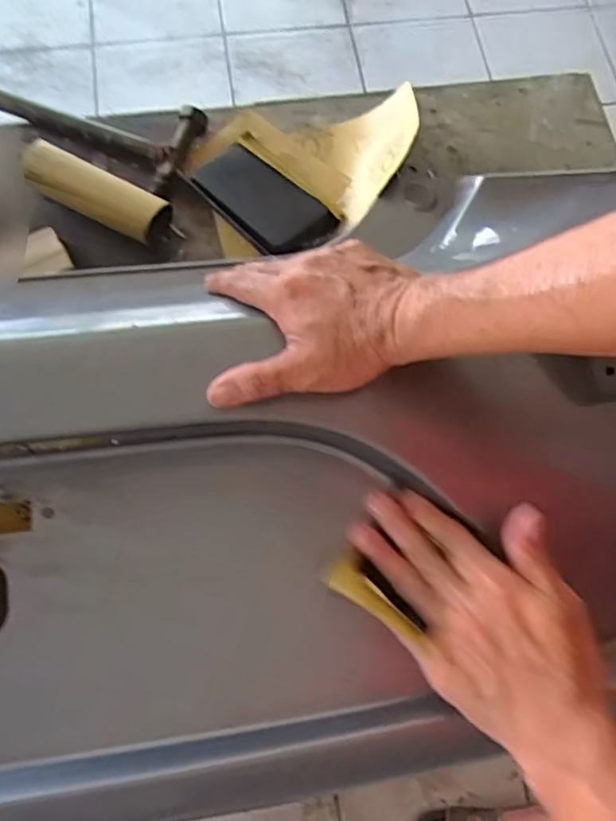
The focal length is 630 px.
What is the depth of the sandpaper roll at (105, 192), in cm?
59.5
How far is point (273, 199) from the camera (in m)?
0.598
